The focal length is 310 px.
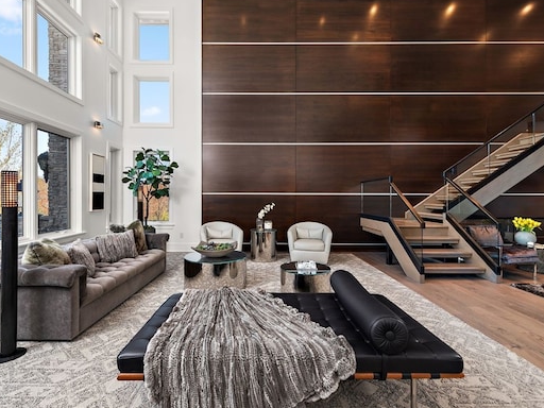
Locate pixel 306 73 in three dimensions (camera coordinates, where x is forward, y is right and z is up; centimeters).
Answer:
(709, 78, 297)

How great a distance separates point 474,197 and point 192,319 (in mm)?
6586

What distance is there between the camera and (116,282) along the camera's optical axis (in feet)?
10.9

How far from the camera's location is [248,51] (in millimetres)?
7018

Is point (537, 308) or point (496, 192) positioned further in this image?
point (496, 192)

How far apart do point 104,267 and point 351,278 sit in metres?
2.99

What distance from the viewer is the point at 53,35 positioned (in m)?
4.85

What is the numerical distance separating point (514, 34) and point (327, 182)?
539 centimetres

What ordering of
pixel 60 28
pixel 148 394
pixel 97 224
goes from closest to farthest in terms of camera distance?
pixel 148 394 < pixel 60 28 < pixel 97 224

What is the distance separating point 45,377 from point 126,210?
5.45m

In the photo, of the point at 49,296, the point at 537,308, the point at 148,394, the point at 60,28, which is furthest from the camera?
the point at 60,28

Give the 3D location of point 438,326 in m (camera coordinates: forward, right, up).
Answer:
(3.22, 1.66, -1.22)

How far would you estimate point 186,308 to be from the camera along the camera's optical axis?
2.29 m

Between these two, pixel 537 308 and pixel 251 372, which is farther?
pixel 537 308

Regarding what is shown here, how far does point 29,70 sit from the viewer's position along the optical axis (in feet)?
14.0

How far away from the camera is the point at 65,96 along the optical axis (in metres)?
4.91

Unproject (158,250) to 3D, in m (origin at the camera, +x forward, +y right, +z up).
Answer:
(4.98, -1.82, -0.74)

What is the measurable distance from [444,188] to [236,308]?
590 cm

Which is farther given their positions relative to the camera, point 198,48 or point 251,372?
point 198,48

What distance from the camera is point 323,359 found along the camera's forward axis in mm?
1729

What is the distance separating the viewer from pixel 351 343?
1.90 metres

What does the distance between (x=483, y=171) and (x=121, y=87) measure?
819 centimetres

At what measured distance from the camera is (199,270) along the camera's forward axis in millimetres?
4031
